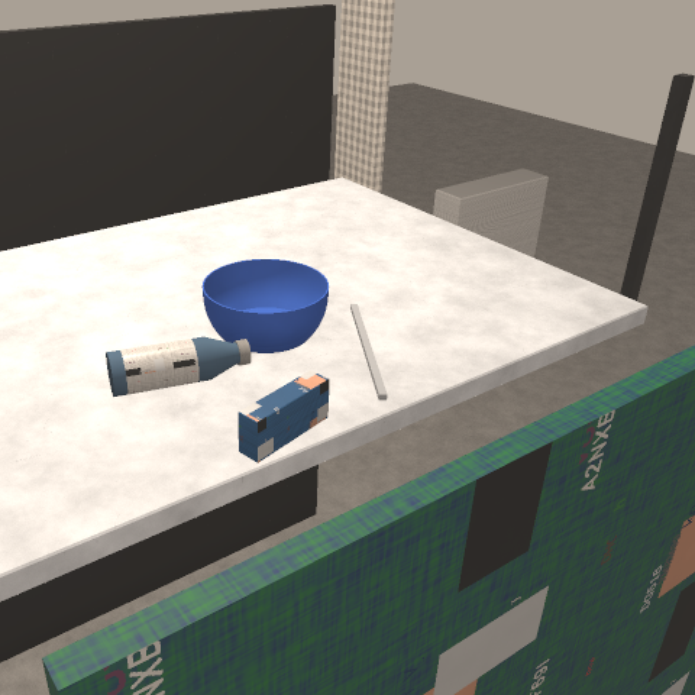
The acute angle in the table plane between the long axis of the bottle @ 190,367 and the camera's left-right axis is 24°.
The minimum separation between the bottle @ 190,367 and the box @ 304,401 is 9.4 centimeters.
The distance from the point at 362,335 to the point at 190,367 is 24.2 centimeters.
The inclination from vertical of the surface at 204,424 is 90°.
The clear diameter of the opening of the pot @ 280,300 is 15.7 centimeters.
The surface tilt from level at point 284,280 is 79°.
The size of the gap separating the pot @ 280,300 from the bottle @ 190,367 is 1.3 centimeters.
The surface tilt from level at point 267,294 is 64°.
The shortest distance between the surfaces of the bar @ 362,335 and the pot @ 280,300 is 4.9 centimeters.
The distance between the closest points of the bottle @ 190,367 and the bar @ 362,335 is 14.3 centimeters.
